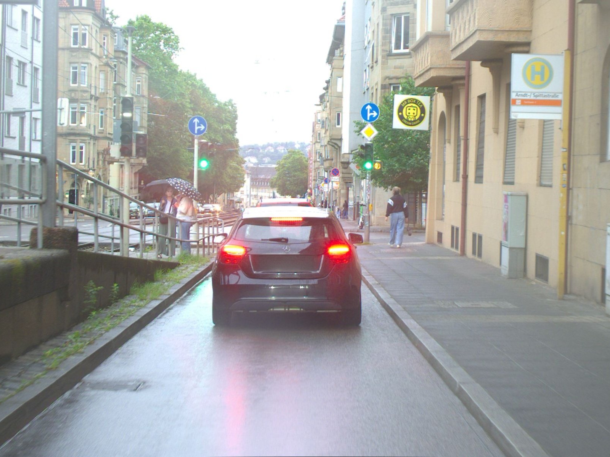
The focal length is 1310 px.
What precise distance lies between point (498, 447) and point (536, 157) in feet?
51.8

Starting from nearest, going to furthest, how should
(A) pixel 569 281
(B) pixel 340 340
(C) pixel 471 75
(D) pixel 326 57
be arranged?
(B) pixel 340 340
(A) pixel 569 281
(C) pixel 471 75
(D) pixel 326 57

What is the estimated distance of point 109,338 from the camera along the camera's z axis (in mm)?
12909

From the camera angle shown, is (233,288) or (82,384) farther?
(233,288)

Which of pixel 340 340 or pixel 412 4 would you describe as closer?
pixel 340 340

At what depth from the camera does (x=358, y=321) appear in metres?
14.9

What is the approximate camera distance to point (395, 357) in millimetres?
12698

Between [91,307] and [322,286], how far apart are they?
262 cm

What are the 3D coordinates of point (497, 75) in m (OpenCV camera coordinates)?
(4.24, -3.36, 28.74)

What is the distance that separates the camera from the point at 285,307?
14.8m

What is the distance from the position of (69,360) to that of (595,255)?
9.68 m

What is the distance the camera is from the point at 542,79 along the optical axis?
59.7 feet

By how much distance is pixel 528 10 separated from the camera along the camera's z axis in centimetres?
2289

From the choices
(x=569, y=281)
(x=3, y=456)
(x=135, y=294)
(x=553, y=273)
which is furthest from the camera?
(x=553, y=273)

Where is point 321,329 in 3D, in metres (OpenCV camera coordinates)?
(0.19, 1.15, 14.89)

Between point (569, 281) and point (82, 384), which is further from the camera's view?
point (569, 281)

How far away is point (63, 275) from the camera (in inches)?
469

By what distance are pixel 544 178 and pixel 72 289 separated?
12.0 meters

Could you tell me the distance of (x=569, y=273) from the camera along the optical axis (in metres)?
20.2

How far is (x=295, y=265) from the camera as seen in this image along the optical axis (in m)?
14.7

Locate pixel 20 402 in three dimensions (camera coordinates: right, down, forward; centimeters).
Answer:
(-193, 117, 886)

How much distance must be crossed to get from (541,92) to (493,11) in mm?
5091

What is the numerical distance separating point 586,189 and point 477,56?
7196mm
